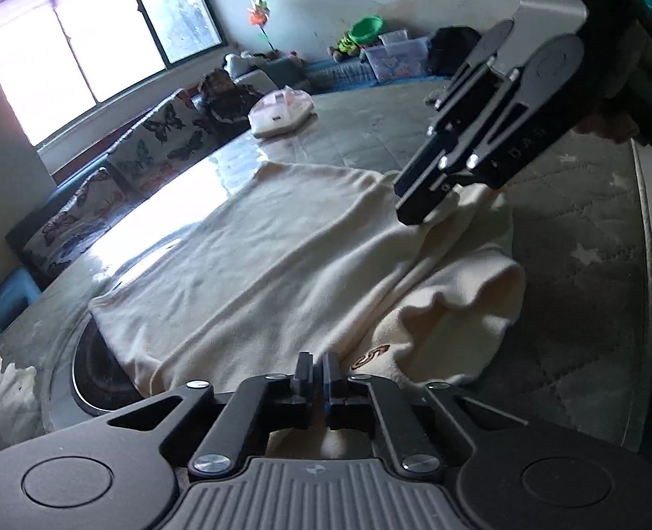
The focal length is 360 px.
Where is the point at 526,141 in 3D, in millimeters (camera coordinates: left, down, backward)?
(-87, -54, -132)

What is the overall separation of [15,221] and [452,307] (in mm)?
2061

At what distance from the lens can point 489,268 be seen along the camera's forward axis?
6.87 inches

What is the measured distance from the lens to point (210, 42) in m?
2.749

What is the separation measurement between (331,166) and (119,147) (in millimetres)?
1682

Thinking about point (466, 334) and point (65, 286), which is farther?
point (65, 286)

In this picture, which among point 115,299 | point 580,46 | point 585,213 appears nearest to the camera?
point 580,46

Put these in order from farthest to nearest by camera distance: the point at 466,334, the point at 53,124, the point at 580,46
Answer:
the point at 53,124 > the point at 466,334 > the point at 580,46

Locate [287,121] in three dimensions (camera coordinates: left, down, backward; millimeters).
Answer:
(66, -247, -581)

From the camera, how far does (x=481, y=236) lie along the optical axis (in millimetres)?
215

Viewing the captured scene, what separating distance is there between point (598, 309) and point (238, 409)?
0.606ft

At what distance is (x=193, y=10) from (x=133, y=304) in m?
3.427

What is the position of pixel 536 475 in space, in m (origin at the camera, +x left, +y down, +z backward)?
(-0.040, 0.039, -0.050)

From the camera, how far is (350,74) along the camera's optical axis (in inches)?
86.95

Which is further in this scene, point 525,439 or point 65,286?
point 65,286

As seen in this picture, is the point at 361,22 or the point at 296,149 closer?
the point at 296,149

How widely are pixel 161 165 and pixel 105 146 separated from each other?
58.0cm

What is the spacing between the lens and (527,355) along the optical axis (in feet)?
0.500

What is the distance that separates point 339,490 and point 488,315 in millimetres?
142

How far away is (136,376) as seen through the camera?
21.9 cm

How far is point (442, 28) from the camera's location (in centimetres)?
171.2

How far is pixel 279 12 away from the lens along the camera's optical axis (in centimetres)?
234.2

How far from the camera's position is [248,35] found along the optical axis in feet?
8.719
